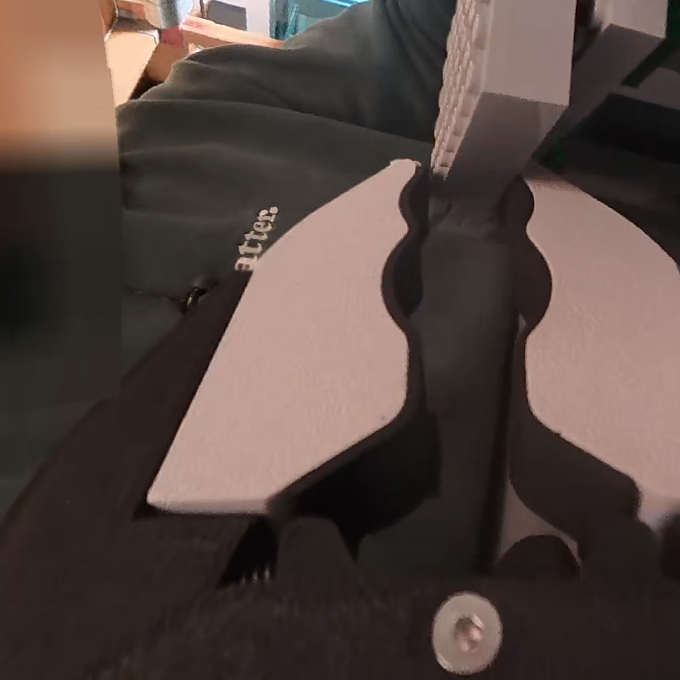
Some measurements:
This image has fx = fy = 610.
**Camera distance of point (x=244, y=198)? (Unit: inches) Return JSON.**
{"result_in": 16.7}

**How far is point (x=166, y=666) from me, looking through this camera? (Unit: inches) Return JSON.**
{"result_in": 2.3}

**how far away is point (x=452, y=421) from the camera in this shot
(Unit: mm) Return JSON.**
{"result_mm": 369}

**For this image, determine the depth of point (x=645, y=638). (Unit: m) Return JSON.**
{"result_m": 0.052}

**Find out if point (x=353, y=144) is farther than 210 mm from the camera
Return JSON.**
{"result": true}

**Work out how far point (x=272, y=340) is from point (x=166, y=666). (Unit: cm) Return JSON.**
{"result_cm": 3.9}

